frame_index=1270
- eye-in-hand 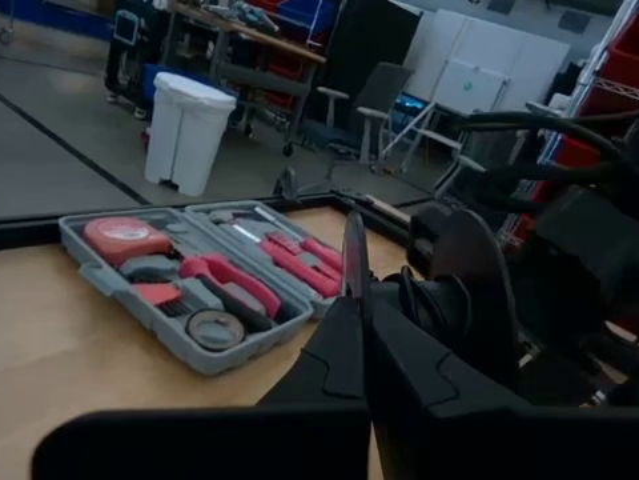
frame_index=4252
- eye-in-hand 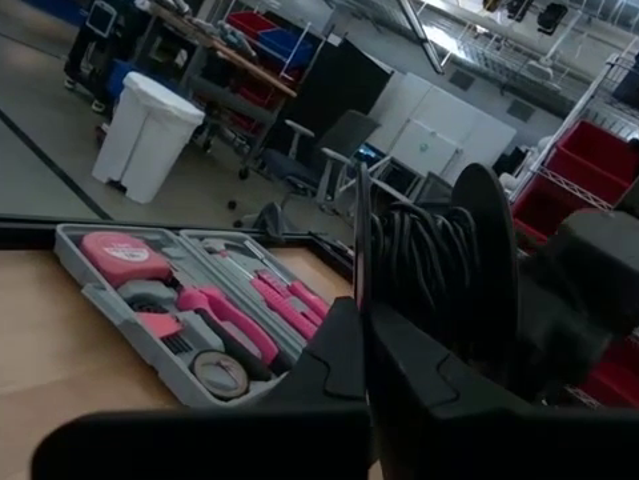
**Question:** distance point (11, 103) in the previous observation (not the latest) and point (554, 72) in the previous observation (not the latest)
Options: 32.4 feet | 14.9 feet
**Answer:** 14.9 feet

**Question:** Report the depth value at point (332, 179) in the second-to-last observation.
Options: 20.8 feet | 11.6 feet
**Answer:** 11.6 feet

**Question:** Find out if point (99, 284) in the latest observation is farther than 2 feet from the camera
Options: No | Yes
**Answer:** No

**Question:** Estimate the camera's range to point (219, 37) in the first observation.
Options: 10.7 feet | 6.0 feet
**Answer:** 10.7 feet

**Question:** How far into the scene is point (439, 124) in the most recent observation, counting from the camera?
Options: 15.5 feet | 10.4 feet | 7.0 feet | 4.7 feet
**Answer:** 15.5 feet

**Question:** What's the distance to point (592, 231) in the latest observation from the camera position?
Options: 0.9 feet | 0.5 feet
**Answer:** 0.9 feet

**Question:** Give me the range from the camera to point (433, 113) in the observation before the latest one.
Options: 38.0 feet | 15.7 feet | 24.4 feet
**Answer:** 15.7 feet

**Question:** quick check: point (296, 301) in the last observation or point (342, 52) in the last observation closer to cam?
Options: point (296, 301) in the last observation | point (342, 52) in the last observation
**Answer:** point (296, 301) in the last observation

